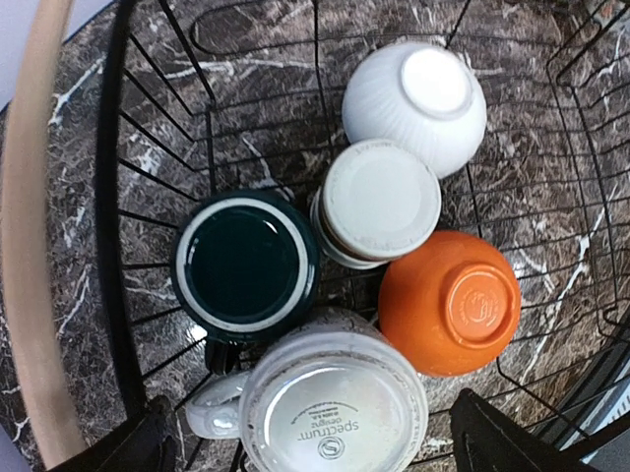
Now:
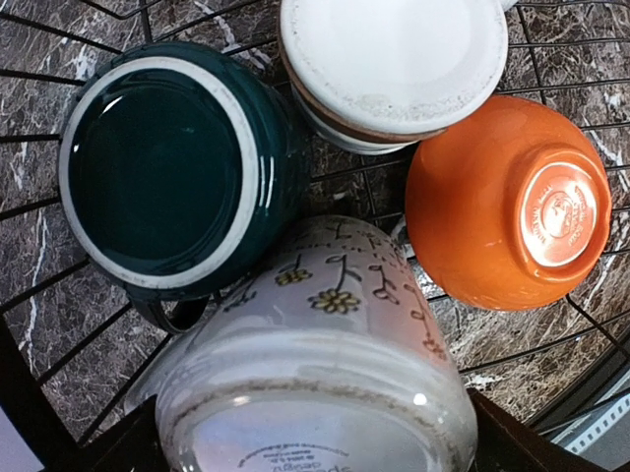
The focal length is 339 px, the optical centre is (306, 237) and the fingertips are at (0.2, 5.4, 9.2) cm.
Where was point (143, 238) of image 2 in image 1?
[231, 302]
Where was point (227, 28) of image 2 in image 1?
[266, 165]
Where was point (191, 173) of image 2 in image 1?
[268, 268]
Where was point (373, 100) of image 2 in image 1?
[367, 240]
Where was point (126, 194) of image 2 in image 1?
[223, 276]
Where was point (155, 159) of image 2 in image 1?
[244, 258]
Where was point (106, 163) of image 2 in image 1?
[211, 257]
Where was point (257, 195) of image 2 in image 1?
[305, 284]
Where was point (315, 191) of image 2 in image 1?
[317, 290]
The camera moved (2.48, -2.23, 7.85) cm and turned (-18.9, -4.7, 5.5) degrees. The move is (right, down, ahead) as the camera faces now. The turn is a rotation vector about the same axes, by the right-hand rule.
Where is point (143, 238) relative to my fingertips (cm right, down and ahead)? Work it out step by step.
In image 1: (231, 302)
Lens distortion: too large to triangulate
Estimated depth ~ 9.3 cm
Right of the camera ~ -4.9 cm
Down from the camera ~ 0.0 cm
From the fingertips = (right, down, depth) - fingertips = (-4.9, 0.0, 9.3) - (0.2, 5.4, 9.2) = (-5.1, -5.4, 0.1) cm
Between the fingers? no
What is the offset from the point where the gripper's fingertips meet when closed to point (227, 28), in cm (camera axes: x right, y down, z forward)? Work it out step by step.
In image 1: (266, 165)
Lens distortion: too large to triangulate
Estimated depth ~ 17.4 cm
Right of the camera ~ -4.8 cm
Down from the camera ~ -12.7 cm
From the fingertips = (right, down, depth) - fingertips = (-4.8, -12.7, 17.4) - (0.2, 5.4, 9.2) = (-5.0, -18.1, 8.2) cm
Between the fingers? no
